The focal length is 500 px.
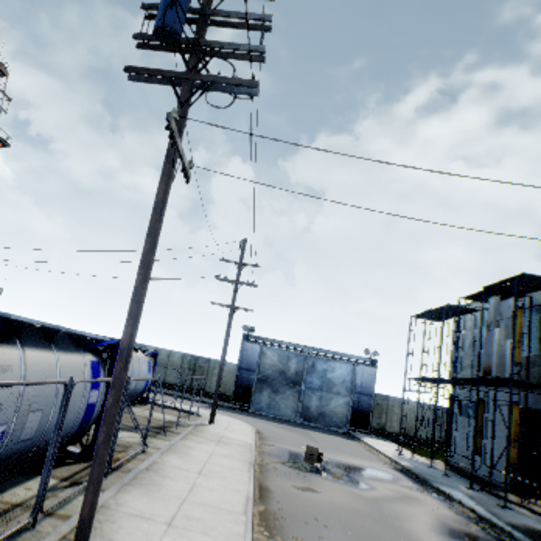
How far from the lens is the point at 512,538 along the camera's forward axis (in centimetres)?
1604

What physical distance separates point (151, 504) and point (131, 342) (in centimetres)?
445

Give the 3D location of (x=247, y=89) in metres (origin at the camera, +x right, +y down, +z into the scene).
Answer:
(-0.44, -3.12, 8.34)

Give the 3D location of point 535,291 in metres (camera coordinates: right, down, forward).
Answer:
(11.66, 0.81, 24.63)

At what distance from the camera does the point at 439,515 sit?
17.2m

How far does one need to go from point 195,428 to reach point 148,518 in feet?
46.0

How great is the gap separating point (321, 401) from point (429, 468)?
52.8ft

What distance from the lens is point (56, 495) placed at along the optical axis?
29.6ft

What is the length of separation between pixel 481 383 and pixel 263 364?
2111 centimetres

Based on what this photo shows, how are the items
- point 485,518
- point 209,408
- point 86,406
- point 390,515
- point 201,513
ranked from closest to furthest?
point 201,513, point 86,406, point 390,515, point 485,518, point 209,408

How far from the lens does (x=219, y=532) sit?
9352 mm

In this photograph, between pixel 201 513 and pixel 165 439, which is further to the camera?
pixel 165 439

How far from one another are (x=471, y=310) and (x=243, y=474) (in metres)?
20.5

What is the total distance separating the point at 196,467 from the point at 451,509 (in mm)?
9674

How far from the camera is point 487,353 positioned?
80.1ft

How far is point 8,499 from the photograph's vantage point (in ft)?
26.7

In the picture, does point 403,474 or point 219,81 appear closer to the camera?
point 219,81

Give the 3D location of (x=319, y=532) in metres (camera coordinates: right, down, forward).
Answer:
(0.95, 5.78, 11.79)

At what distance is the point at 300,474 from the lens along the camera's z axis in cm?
1851

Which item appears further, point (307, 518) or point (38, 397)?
point (307, 518)

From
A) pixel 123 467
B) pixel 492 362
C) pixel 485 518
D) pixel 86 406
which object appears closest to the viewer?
pixel 86 406

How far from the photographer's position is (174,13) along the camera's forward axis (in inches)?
306

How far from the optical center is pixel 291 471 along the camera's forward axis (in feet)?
61.3
